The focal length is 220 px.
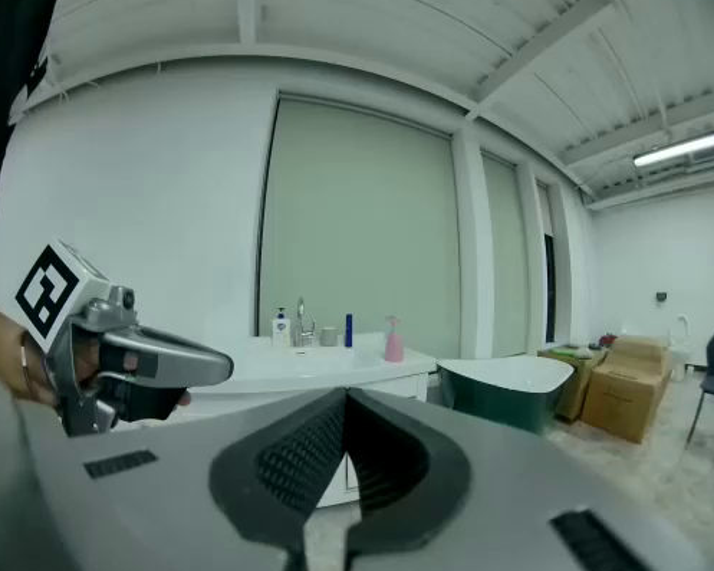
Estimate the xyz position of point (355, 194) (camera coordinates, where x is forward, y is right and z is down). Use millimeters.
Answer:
(1444, -9, -631)

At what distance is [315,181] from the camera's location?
53.48 inches

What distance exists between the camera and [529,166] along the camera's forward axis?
1.892 m

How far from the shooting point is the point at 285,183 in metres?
1.296

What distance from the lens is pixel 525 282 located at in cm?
197.8

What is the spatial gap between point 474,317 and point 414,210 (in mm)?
947

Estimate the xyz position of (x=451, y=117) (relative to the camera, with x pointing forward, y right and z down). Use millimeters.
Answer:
(1554, 847, -1486)

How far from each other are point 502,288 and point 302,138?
212.2 centimetres

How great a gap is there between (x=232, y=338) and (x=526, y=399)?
1460 millimetres

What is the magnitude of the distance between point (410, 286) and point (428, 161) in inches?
43.47

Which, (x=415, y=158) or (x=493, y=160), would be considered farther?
(x=493, y=160)

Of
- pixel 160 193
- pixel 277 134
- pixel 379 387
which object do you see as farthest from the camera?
pixel 277 134

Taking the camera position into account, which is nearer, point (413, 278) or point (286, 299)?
point (286, 299)

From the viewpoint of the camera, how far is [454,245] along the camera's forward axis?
67.04 inches

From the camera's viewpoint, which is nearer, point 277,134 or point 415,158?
point 277,134

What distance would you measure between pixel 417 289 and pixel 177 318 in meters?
1.521

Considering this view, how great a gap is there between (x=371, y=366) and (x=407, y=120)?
1.954 m

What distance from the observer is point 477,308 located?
5.093ft

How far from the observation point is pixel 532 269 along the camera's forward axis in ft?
6.400

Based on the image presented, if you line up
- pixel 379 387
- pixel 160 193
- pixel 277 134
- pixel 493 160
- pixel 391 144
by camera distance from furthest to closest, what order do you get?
pixel 493 160 > pixel 391 144 > pixel 277 134 > pixel 160 193 > pixel 379 387

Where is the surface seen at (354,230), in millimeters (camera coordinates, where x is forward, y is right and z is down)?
(1427, -19, -367)

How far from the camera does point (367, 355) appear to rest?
0.965m

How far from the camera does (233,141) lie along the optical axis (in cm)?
104.2
